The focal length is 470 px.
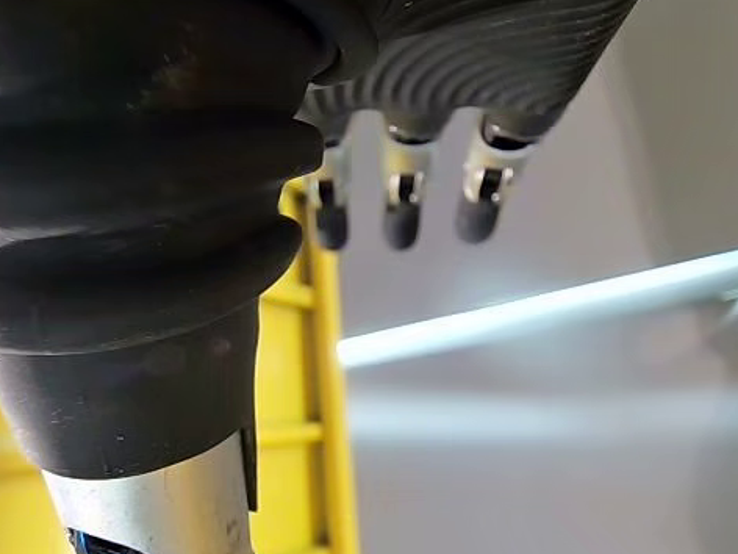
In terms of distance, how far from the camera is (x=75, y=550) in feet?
0.210

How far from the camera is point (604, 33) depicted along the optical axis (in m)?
0.088

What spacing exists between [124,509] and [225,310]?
1.24 inches

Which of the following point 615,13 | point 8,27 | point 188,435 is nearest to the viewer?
point 8,27

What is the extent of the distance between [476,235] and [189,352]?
14.0 centimetres

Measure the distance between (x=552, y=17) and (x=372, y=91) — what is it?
3.2 cm

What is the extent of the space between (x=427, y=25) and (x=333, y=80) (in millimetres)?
17

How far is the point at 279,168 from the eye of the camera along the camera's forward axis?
6.1 centimetres

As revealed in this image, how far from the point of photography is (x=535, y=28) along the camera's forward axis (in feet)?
0.274

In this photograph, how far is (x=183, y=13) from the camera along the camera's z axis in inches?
1.86

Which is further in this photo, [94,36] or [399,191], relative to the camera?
[399,191]

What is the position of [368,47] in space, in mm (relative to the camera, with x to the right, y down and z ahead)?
(0, -31, 67)

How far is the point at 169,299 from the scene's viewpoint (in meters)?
0.054

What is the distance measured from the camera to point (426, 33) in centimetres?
7.8

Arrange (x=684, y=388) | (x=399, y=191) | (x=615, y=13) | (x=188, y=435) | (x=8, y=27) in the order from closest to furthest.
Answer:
(x=8, y=27), (x=188, y=435), (x=615, y=13), (x=399, y=191), (x=684, y=388)

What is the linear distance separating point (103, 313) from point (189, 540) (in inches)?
1.51

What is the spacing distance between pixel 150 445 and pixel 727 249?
82.4 centimetres

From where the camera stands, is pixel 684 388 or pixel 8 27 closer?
pixel 8 27

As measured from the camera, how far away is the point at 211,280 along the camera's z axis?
5.7 cm

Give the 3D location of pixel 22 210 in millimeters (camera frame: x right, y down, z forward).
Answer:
(-34, -7, 45)

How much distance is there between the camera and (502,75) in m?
0.093

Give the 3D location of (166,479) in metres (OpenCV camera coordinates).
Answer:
(-0.028, 0.028, 0.062)
